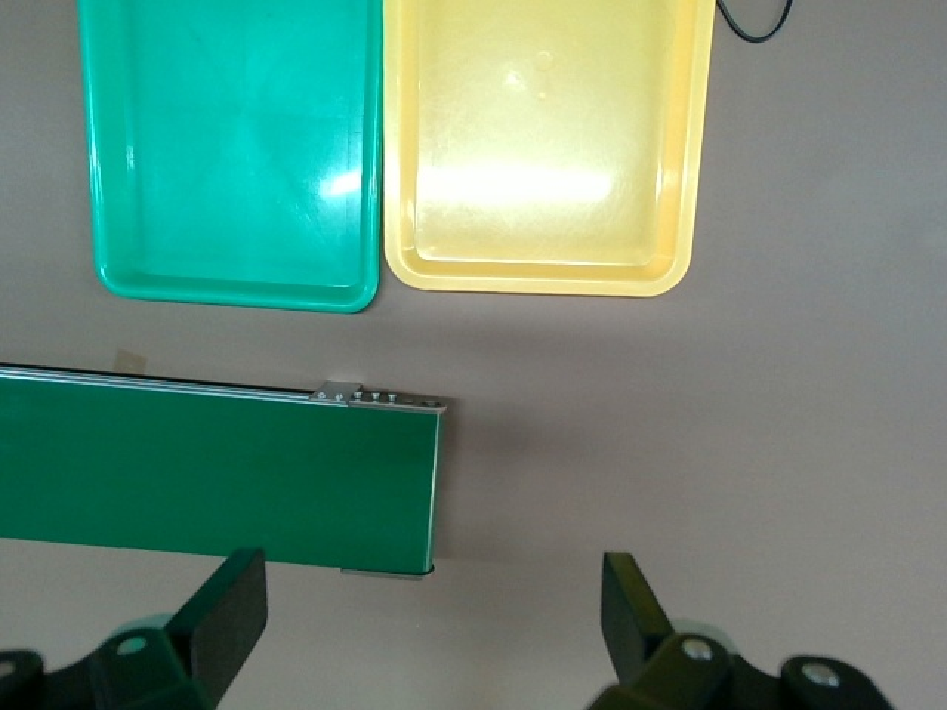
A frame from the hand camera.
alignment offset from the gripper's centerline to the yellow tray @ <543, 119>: 72 mm to the right, 227 mm up.
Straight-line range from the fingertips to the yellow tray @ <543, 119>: 433 mm.
